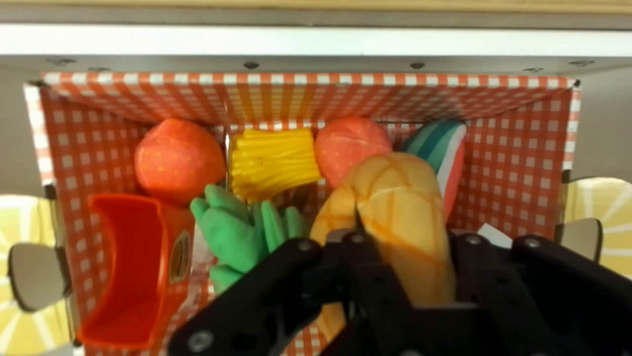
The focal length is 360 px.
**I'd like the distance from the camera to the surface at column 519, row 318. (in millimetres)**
84mm

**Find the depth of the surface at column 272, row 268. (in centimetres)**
11.4cm

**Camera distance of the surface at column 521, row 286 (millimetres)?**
98mm

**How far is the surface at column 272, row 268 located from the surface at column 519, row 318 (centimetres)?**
6.8cm

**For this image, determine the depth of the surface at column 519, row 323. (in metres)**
0.081m

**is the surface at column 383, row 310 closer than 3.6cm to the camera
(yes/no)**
no

